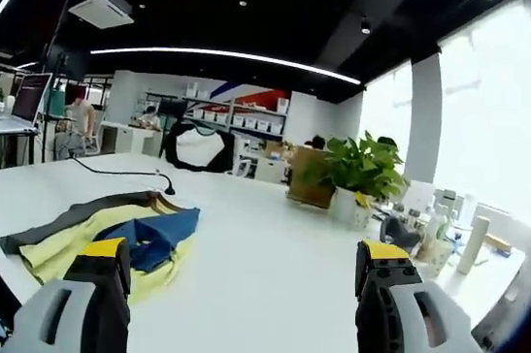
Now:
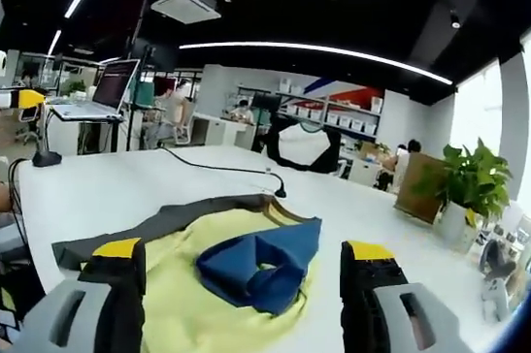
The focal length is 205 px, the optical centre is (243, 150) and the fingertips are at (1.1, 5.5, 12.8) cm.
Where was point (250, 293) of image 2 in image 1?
[132, 259]
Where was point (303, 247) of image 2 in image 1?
[178, 229]
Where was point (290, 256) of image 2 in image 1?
[162, 233]
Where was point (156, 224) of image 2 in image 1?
[67, 218]
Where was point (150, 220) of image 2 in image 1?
[63, 215]
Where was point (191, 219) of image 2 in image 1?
[92, 213]
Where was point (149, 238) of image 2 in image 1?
[62, 227]
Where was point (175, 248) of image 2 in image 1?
[80, 233]
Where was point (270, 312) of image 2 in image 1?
[143, 270]
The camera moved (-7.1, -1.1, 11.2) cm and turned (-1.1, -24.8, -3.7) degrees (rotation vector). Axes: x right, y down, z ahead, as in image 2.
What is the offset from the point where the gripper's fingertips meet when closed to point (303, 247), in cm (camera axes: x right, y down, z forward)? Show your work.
Same point in image 1: (178, 229)
Lens distortion: too large to triangulate
Depth by eye ≈ 32.0 cm
Right of the camera ≈ 10.5 cm
Down from the camera ≈ 17.1 cm
Offset = (right, down, depth) - fingertips = (10.5, 17.1, 32.0) - (1.1, 5.5, 12.8) = (9.4, 11.6, 19.2) cm
If I closed now, would that point be between the fingertips? no
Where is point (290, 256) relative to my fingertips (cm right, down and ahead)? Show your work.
Same point in image 1: (162, 233)
Lens distortion: too large to triangulate
Depth by eye ≈ 25.2 cm
Right of the camera ≈ 6.5 cm
Down from the camera ≈ 14.8 cm
Offset = (right, down, depth) - fingertips = (6.5, 14.8, 25.2) - (1.1, 5.5, 12.8) = (5.4, 9.3, 12.4) cm
If I closed now, would that point be between the fingertips? no
